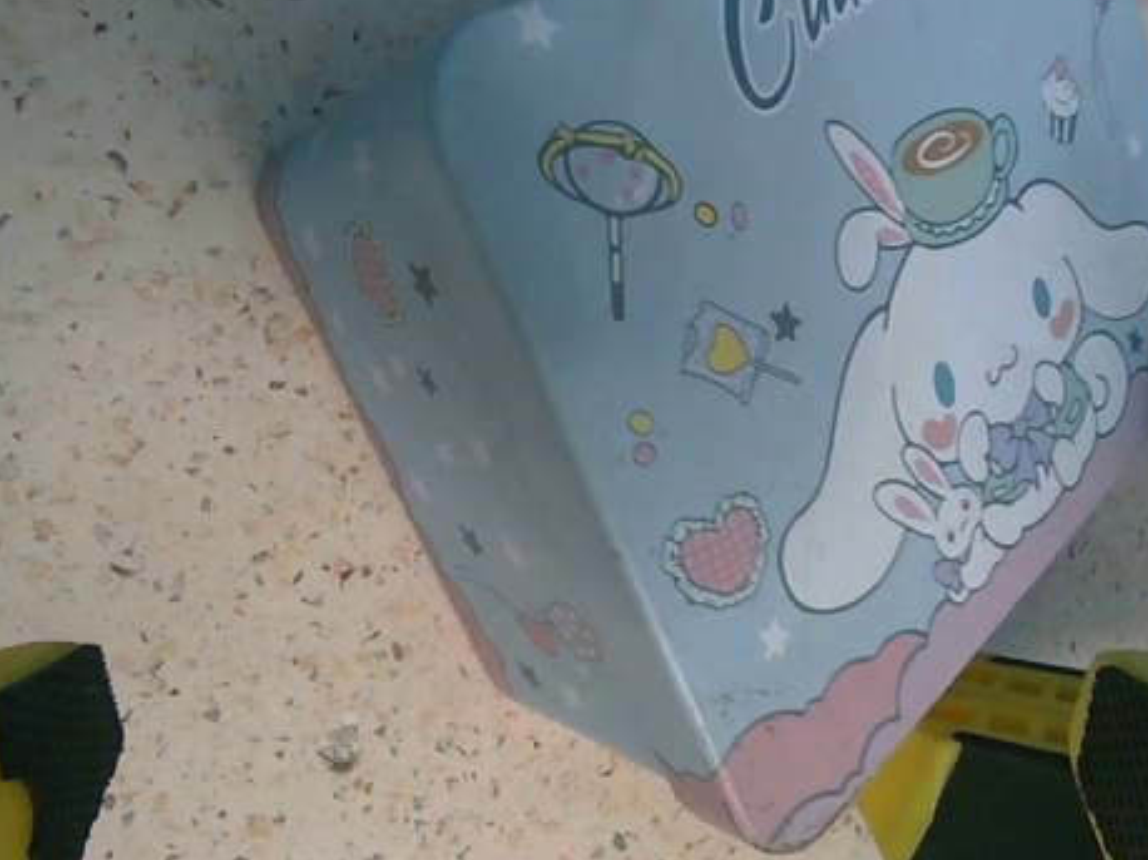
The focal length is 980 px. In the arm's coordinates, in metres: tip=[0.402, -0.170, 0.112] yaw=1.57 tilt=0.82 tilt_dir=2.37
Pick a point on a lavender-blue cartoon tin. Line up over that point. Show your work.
Lavender-blue cartoon tin: at (828, 241)
Spot straight below the gripper: (256, 567)
Gap right in the picture ≈ 0.062 m
Gap up in the picture ≈ 0.054 m
Picture right, in the arm's axes = (cos(yaw), sin(yaw)) = (cos(1.57), sin(1.57)) = (0.001, 1.000)
Picture up, in the arm's axes = (-sin(yaw), cos(yaw)) = (-1.000, 0.001)
Move = gap right · picture right + gap up · picture up = 0.062 · (0.001, 1.000) + 0.054 · (-1.000, 0.001) = (-0.054, 0.062) m
Goal = tip + move = (0.402, -0.170) + (-0.054, 0.062) = (0.348, -0.108) m
Distance to move = √((-0.054)² + 0.062²) = 0.082 m
Lined up before moving (within 0.02 m)? 0.082 ≥ 0.02, so no
